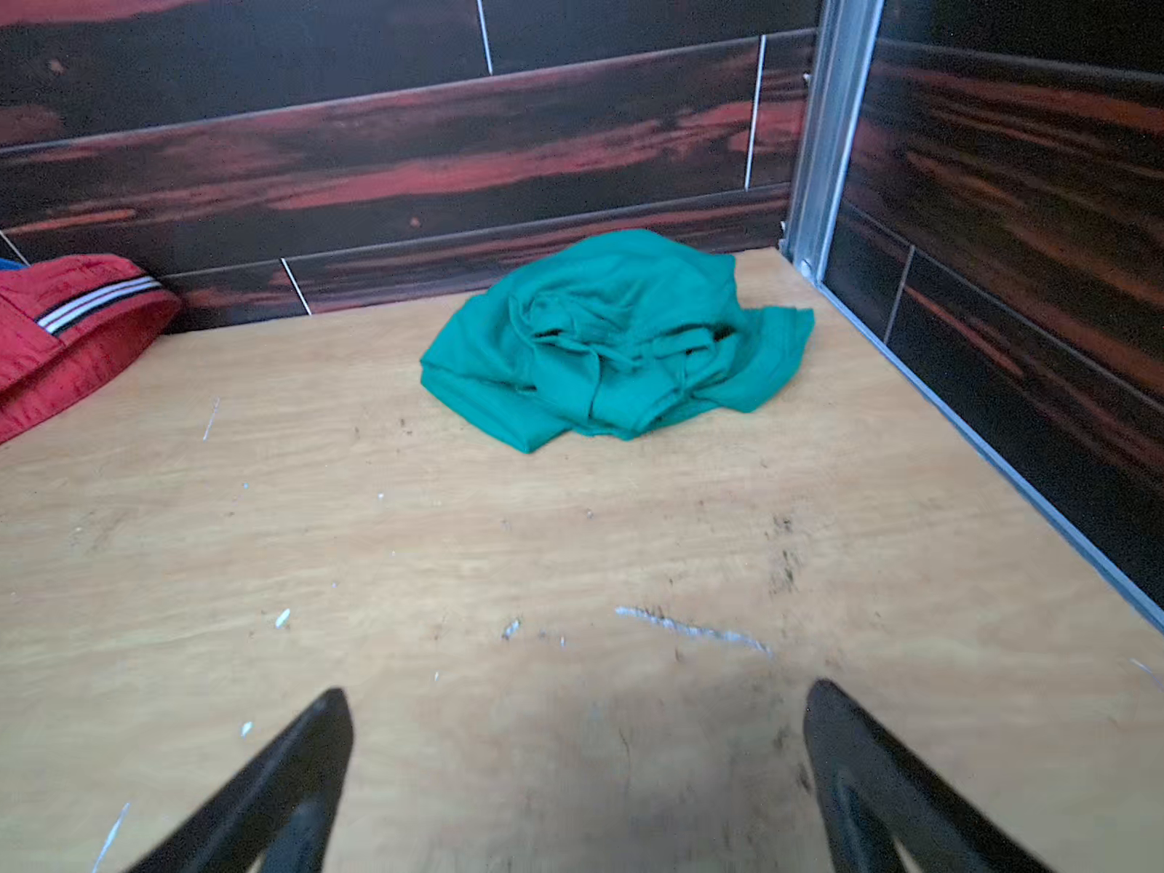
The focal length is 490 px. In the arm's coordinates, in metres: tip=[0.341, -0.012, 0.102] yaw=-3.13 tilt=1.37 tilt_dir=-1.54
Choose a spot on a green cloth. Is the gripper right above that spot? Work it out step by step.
Green cloth: at (613, 340)
Spot straight below the gripper: (586, 848)
Offset right in the image ≈ 0.029 m
Offset up in the image ≈ 0.217 m
Image right, in the arm's axes = (cos(yaw), sin(yaw)) = (cos(-3.13), sin(-3.13)) = (-1.000, -0.012)
Image up, in the arm's axes = (-sin(yaw), cos(yaw)) = (0.012, -1.000)
Move = offset right × image right + offset up × image up = 0.029 × (-1.000, -0.012) + 0.217 × (0.012, -1.000) = (-0.026, -0.217) m
Target = tip + move = (0.341, -0.012) + (-0.026, -0.217) = (0.315, -0.229) m
Length of the move = √((-0.026)² + (-0.217)²) = 0.219 m
Lined up (within 0.02 m)? 0.219 ≥ 0.02, so no
